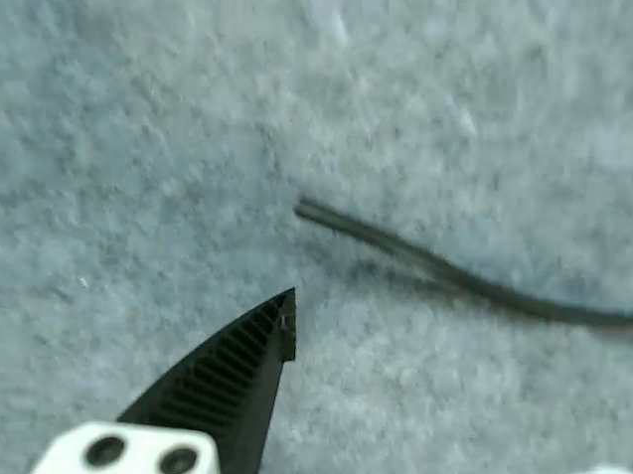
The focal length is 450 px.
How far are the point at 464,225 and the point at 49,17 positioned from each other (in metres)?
0.121

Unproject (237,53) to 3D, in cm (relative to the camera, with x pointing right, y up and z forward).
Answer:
(-2.0, 4.7, 11.4)

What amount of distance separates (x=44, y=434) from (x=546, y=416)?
5.71 inches

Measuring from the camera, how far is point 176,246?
12.3cm

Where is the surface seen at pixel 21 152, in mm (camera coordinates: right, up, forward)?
(-81, 23, 123)

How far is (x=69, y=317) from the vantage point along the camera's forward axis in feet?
0.421

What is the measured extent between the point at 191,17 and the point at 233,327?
0.256 ft

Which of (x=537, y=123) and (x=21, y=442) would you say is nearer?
(x=537, y=123)

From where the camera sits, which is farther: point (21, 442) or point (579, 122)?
point (21, 442)

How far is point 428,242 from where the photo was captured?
0.118 metres

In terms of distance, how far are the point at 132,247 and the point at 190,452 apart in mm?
67

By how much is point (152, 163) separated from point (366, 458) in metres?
0.101

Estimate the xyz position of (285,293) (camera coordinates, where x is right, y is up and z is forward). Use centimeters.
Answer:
(-0.8, -1.5, 12.0)

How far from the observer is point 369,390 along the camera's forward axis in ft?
0.410

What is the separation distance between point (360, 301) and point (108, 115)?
8.3 cm

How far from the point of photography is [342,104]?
0.375 feet

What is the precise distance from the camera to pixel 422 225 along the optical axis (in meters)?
0.118

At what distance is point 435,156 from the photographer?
115 millimetres

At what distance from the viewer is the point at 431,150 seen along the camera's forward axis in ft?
0.376

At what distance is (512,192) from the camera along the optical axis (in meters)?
0.115
